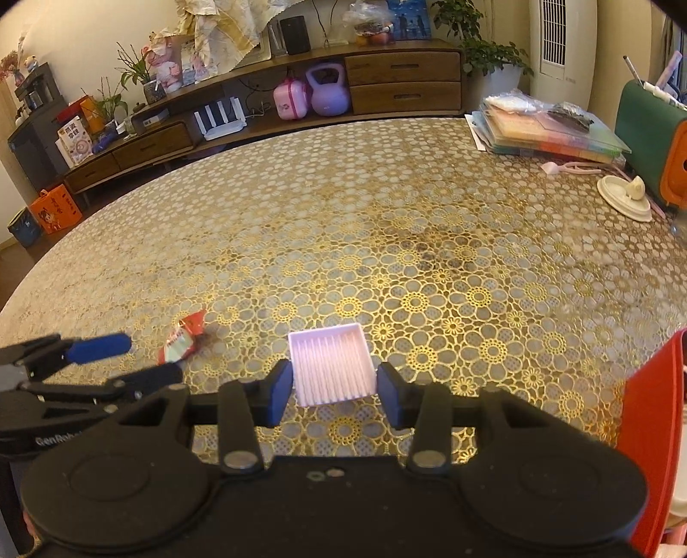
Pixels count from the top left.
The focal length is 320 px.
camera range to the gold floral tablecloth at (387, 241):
274 millimetres
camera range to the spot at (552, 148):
305 millimetres
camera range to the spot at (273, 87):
1454 millimetres
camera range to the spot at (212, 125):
1489 millimetres
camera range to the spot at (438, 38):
1179 millimetres
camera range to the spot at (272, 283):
265 millimetres
